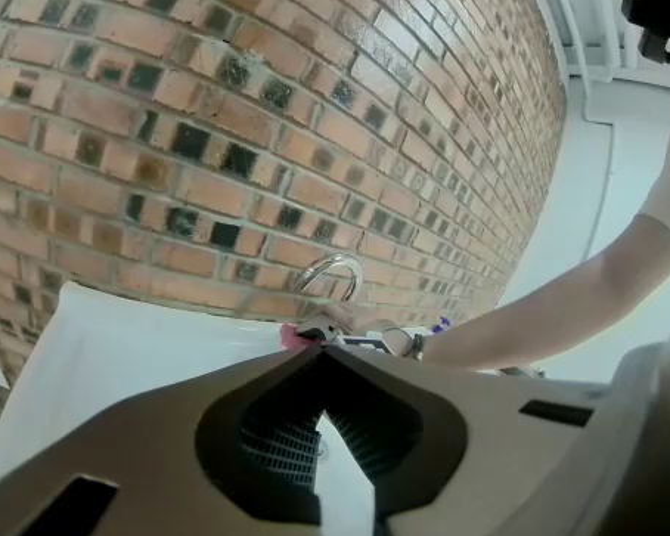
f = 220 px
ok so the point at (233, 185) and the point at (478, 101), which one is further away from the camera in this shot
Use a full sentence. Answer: Measured from the camera, the farther of the point at (233, 185) and the point at (478, 101) is the point at (478, 101).
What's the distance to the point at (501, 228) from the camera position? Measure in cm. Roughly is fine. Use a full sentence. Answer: Looking through the camera, the point at (501, 228) is about 85 cm away.
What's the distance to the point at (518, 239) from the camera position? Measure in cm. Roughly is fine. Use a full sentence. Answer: The camera's distance to the point at (518, 239) comes out to 105 cm.
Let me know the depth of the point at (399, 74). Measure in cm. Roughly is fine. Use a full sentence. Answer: The depth at the point at (399, 74) is 33 cm.
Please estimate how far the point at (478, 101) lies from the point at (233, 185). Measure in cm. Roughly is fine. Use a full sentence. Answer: The real-world distance between the point at (478, 101) and the point at (233, 185) is approximately 68 cm.
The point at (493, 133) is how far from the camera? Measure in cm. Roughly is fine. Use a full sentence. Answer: The point at (493, 133) has a depth from the camera of 55 cm.
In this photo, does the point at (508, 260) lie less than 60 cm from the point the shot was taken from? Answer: no
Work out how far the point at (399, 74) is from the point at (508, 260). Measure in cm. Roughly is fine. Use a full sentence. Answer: The point at (399, 74) and the point at (508, 260) are 119 cm apart.
